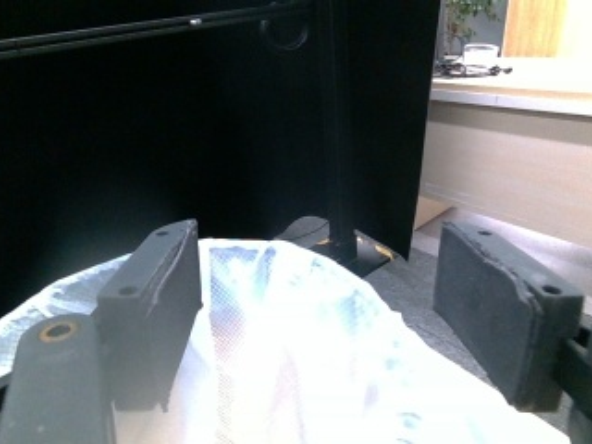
Q: What is the distance between the camera and the bin at <298, 369>?
(a) 1.30 metres (b) 0.27 metres (c) 0.59 metres
A: b
Q: What is the distance between the camera and the point at <404, 221>?
(a) 1.58 metres (b) 2.65 metres (c) 7.40 metres (d) 4.43 metres
A: a
Q: What is the distance between the camera and the point at <208, 208>?
(a) 2.95 metres (b) 5.81 metres (c) 0.76 metres (d) 1.50 metres
A: d
Q: What is the distance between the camera and the point at <502, 76>?
(a) 1.58 metres (b) 0.38 metres (c) 0.77 metres
A: a
Q: What is the distance between the camera and the point at <121, 161>?
(a) 1.21 metres (b) 0.36 metres (c) 0.54 metres (d) 0.81 metres
A: a
Q: What is the distance between the camera and the point at <23, 150>?
(a) 2.19 metres (b) 1.50 metres (c) 0.70 metres (d) 1.03 metres
A: d
